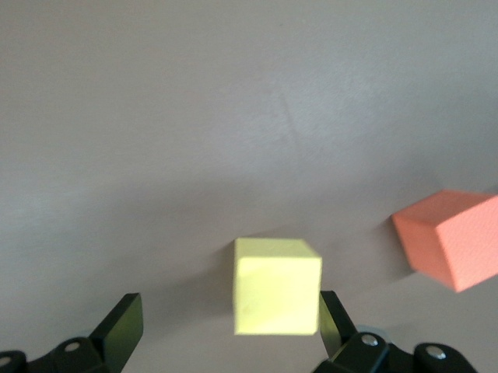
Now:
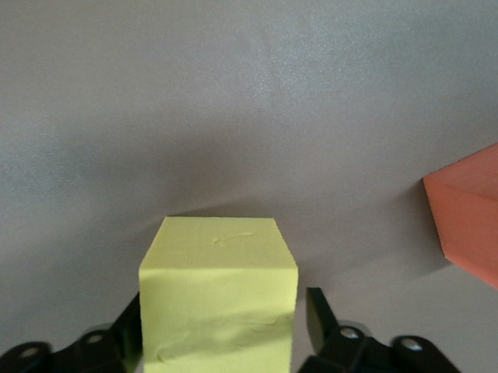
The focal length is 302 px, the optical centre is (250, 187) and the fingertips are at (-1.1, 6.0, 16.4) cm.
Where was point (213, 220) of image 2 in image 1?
[267, 239]
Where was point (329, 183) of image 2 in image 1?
[333, 218]
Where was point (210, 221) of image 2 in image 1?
[265, 240]
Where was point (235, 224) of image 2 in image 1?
[279, 241]
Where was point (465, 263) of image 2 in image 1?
[424, 269]
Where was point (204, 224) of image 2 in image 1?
[262, 241]
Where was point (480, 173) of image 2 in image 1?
[424, 210]
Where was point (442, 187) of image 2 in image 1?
[403, 219]
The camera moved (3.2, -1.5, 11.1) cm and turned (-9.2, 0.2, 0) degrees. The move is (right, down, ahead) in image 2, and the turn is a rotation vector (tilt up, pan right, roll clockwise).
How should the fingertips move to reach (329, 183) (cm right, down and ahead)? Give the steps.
Match in image 1: (333, 218)
Lens distortion: small
Without the rotation = (333, 218) rotated by (9.2, -0.2, 0) degrees = (332, 169)
Shift in y = 169 - 183 = -14 px
Pixels from centre = 169 - 187 = -18 px
Depth = (focal length * move down - pixels from centre * move ahead) / shift = (302 * (-1.5) - (-18) * 11.1) / (-14) = (-453 - (-199.8)) / (-14) = -253.2 / (-14) = 18.1 cm
Right of the camera = (x - centre x) * depth / focal length = (329 - 250) * 18.1 / 302 = 4.7 cm
Down from the camera = (y - centre y) * depth / focal length = (183 - 187) * 18.1 / 302 = -0.2 cm
From the fingertips = (right, down, depth) - fingertips = (4.7, -0.2, 18.1) - (-1.1, 6.0, 16.4) = (5.8, -6.2, 1.7) cm
Would closing now pinch that exact spot? no
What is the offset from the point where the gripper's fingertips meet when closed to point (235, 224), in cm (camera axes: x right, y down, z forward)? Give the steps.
Match in image 1: (279, 241)
Lens distortion: small
Without the rotation = (279, 241) rotated by (9.2, -0.2, 0) degrees = (277, 192)
Shift in x = 277 - 235 = 42 px
Pixels from centre = 277 - 250 = 27 px
Depth = (focal length * move right - pixels from centre * move ahead) / shift = (302 * 3.2 - 27 * 11.1) / 42 = (966.4 - 299.7) / 42 = 666.7 / 42 = 15.9 cm
Right of the camera = (x - centre x) * depth / focal length = (235 - 250) * 15.9 / 302 = -0.8 cm
Down from the camera = (y - centre y) * depth / focal length = (224 - 187) * 15.9 / 302 = 1.9 cm
From the fingertips = (right, down, depth) - fingertips = (-0.8, 1.9, 15.9) - (-1.1, 6.0, 16.4) = (0.3, -4.1, -0.5) cm
Would closing now pinch that exact spot? no
